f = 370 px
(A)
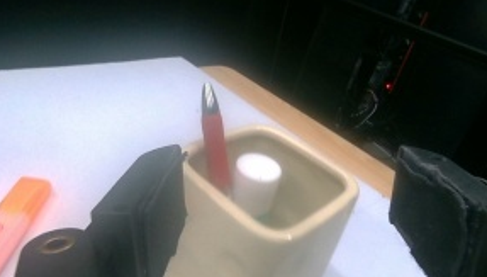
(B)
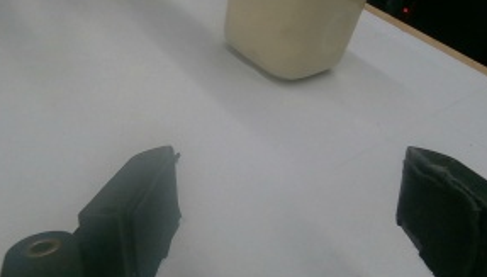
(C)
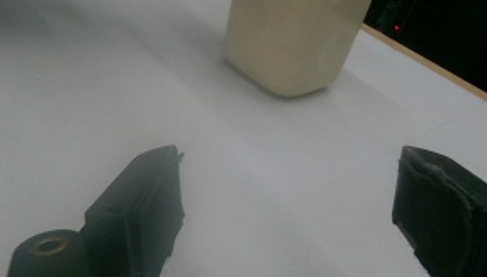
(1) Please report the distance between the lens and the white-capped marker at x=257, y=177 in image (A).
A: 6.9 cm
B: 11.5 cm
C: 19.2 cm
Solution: C: 19.2 cm
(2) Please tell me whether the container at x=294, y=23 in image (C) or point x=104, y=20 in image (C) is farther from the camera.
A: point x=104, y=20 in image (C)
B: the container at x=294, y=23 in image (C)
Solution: A: point x=104, y=20 in image (C)
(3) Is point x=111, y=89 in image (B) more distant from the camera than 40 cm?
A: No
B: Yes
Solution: A: No
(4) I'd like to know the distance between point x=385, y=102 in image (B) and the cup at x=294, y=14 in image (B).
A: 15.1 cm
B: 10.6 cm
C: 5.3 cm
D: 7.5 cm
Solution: B: 10.6 cm
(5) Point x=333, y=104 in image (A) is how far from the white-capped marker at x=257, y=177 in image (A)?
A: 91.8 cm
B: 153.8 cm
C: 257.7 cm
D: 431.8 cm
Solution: B: 153.8 cm
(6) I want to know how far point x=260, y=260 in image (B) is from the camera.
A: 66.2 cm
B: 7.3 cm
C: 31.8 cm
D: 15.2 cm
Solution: D: 15.2 cm
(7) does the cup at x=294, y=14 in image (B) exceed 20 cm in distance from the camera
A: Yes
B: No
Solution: A: Yes
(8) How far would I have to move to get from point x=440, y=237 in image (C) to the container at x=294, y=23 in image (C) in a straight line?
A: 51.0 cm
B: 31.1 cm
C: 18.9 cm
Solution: C: 18.9 cm
